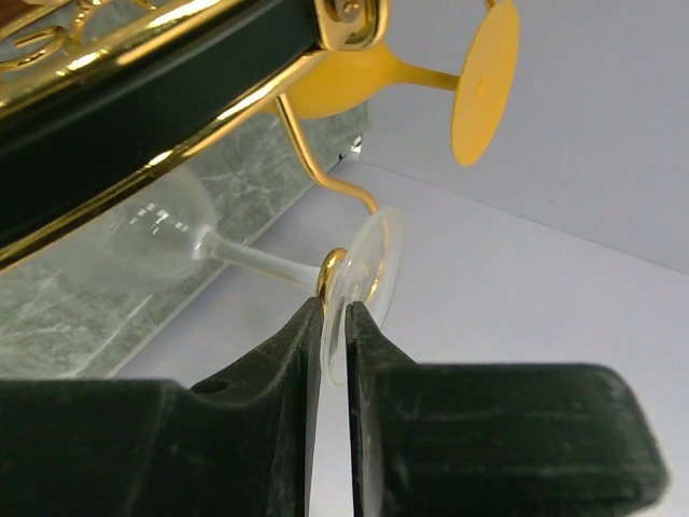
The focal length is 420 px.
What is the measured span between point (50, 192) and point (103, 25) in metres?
0.32

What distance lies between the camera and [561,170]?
49.0 centimetres

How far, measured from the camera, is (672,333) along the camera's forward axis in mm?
435

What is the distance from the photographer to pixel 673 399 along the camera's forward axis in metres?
0.39

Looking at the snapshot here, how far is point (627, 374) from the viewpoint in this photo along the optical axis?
413 millimetres

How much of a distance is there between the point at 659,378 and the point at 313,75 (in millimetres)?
425

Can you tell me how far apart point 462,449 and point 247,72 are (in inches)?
2.29

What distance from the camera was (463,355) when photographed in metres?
0.45

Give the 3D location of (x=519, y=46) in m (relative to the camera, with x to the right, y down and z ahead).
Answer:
(0.173, -0.216, 0.434)

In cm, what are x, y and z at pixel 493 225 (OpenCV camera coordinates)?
(18.6, -3.9, 55.8)

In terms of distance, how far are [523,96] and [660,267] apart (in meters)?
0.26

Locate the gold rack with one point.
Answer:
[109,43]

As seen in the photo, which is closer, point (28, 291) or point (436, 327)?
point (28, 291)

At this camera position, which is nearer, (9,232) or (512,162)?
(9,232)

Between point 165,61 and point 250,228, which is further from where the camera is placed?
point 250,228

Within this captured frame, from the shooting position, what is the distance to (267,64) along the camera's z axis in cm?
6.5

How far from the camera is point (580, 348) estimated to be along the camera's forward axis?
43.6 centimetres

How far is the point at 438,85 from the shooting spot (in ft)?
0.71

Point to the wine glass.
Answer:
[363, 275]
